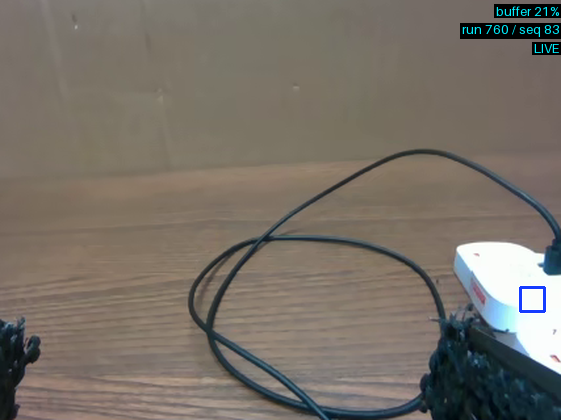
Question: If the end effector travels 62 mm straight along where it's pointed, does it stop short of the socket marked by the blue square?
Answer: yes

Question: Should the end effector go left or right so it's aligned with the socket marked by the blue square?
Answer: Confirmed: right.

